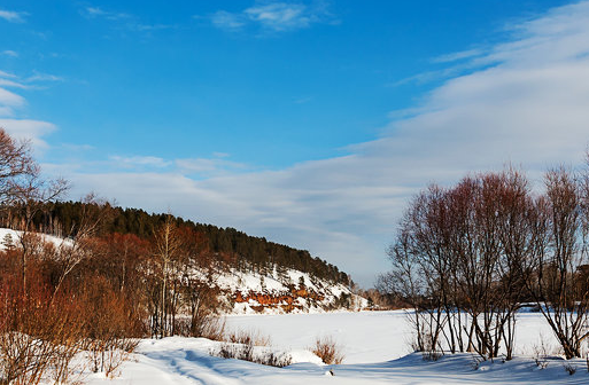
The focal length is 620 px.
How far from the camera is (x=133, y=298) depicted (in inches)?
1274

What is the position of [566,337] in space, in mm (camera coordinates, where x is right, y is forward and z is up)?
(6604, 16180, -3560)

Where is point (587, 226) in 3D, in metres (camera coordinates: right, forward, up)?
(6.98, 15.86, -0.80)

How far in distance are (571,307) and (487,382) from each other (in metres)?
4.43

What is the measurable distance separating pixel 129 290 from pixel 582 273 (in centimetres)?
2546

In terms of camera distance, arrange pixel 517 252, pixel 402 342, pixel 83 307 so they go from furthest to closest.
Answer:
pixel 402 342, pixel 517 252, pixel 83 307

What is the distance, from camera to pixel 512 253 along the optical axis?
18740 mm

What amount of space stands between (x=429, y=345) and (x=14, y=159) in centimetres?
1881

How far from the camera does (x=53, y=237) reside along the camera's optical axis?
5138cm

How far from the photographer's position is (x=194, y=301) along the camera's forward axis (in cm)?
4135

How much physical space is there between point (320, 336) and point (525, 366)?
2059 cm

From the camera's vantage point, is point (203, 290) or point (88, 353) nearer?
point (88, 353)

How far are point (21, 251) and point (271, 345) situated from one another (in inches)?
521

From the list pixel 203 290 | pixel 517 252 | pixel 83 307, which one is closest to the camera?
pixel 83 307

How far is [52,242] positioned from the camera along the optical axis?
41203 mm

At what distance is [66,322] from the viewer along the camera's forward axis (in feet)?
34.6

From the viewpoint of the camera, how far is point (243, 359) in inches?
861

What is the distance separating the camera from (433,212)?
69.9ft

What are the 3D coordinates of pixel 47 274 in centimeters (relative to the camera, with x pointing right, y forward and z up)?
(-1198, 2923, -395)

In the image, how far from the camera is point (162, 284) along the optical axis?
4014 cm

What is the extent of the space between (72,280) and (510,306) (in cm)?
1954
